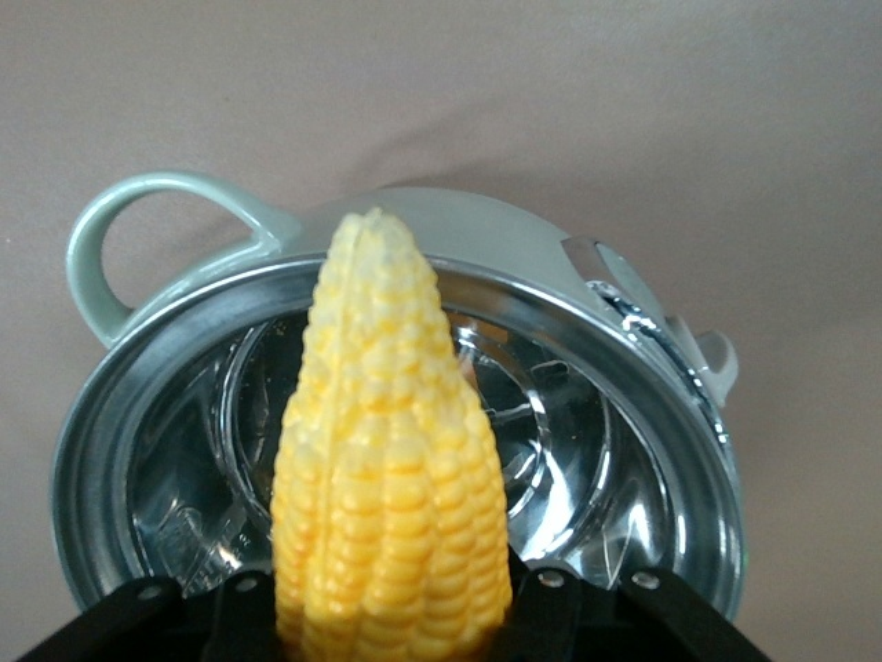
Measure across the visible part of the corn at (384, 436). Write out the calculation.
Physical span ≈ 3.8 cm
Edge pixels: (282, 439), (491, 433)
Span in pixels = √((491 − 282)² + (439 − 433)²) = 209 px
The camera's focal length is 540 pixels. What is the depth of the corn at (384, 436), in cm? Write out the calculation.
Distance = focal length × physical span ÷ span in pixels = 540 × 3.8 ÷ 209 = 9.8 cm
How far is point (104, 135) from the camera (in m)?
0.261
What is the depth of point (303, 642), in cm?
9.4
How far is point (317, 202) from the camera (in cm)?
26.5
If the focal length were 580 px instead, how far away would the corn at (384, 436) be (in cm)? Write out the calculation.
Distance = focal length × physical span ÷ span in pixels = 580 × 3.8 ÷ 209 = 10.5 cm
